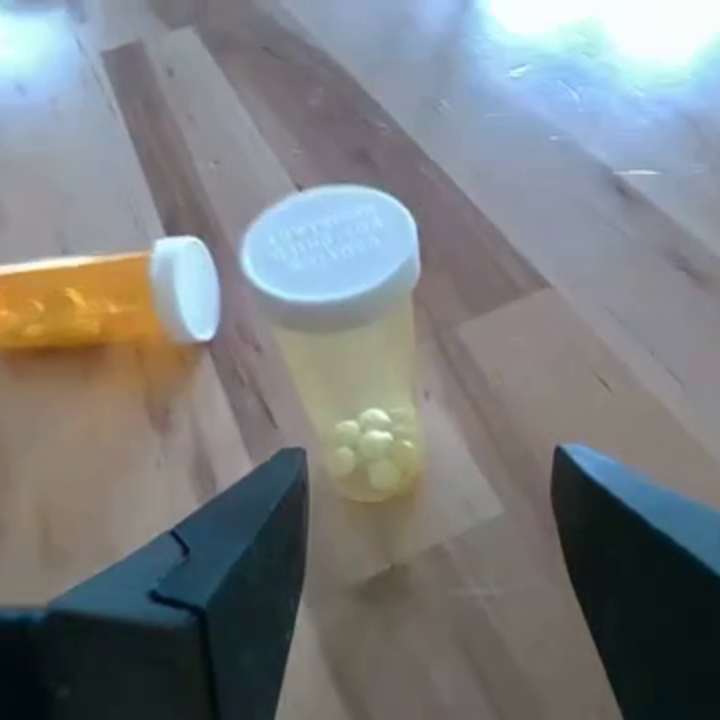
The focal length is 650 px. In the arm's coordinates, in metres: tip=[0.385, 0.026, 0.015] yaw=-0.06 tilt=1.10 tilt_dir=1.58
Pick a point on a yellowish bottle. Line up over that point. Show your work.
Yellowish bottle: at (335, 343)
Spot straight below the gripper: (449, 538)
Gap right in the image: about -0.013 m
Gap up in the image: about 0.004 m
Image right, in the arm's axes = (cos(yaw), sin(yaw)) = (cos(-0.06), sin(-0.06)) = (0.998, -0.060)
Image up, in the arm's axes = (-sin(yaw), cos(yaw)) = (0.060, 0.998)
Move = gap right * image right + gap up * image up = -0.013 * (0.998, -0.060) + 0.004 * (0.060, 0.998) = (-0.013, 0.005) m
New position = tip + move = (0.385, 0.026) + (-0.013, 0.005) = (0.372, 0.031) m
Length of the move = sqrt((-0.013)^2 + 0.005^2) = 0.014 m
Already lined up (within 0.02 m)? 0.014 < 0.02, so yes
